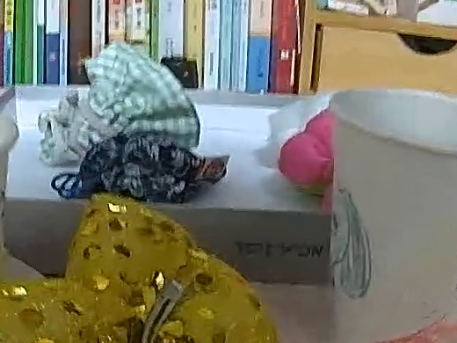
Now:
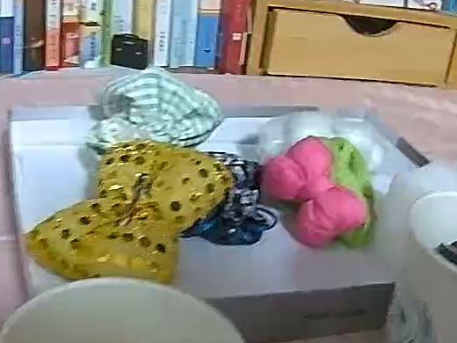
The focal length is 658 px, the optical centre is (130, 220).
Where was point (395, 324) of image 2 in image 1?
[333, 241]
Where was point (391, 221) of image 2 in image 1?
hidden
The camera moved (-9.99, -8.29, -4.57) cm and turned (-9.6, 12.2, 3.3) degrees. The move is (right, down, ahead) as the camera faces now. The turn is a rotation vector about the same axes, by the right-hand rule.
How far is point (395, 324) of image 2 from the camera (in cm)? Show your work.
Match in image 1: (333, 241)
Lens distortion: too large to triangulate
Depth by eye ~ 28.2 cm
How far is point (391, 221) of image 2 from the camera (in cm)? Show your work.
Match in image 1: hidden, so can't triangulate
Depth by eye ~ 37.0 cm
